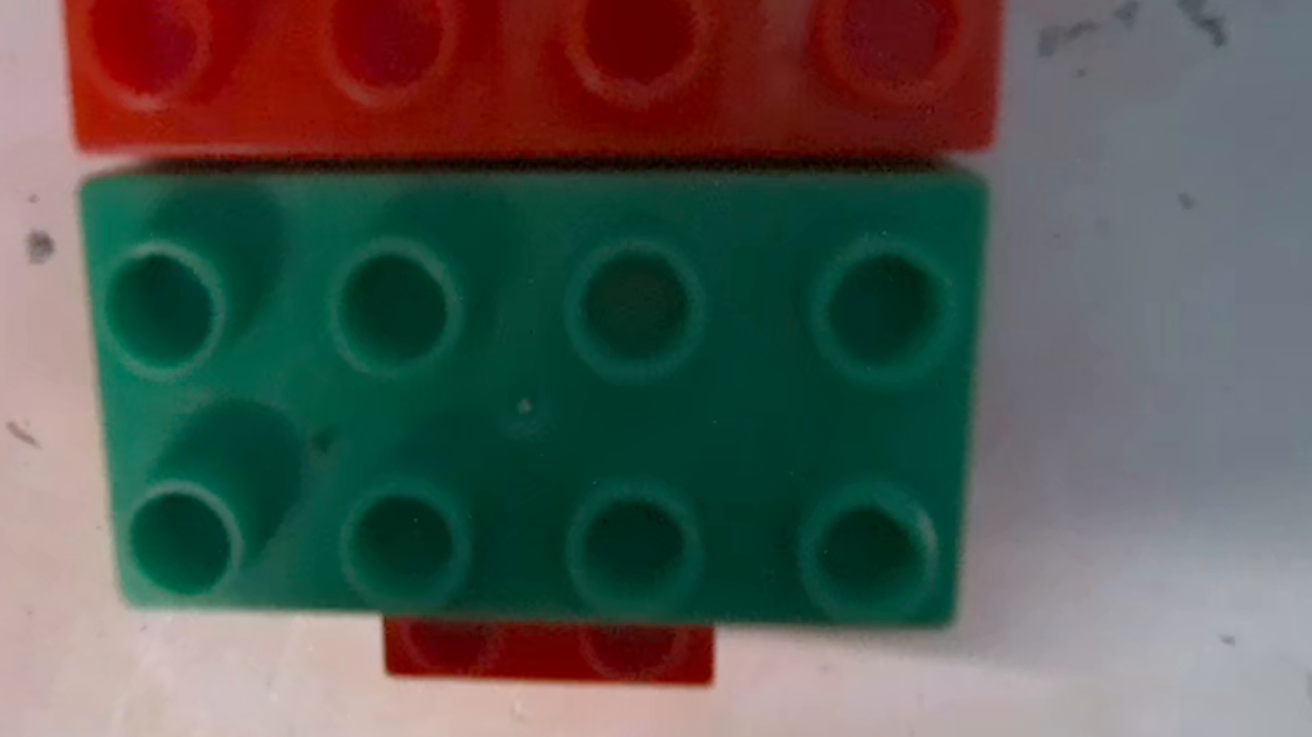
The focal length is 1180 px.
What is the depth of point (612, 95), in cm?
7.6
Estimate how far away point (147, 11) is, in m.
0.078
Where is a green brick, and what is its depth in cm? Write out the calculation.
Pixel: (456, 393)
Edges: (102, 397), (968, 397)
Span in the image = 968 - 102 = 866 px
True span ≈ 6.0 cm
Depth = focal length × true span / span in the image = 1180 × 6.0 / 866 = 8.2 cm
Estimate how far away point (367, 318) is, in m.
0.080
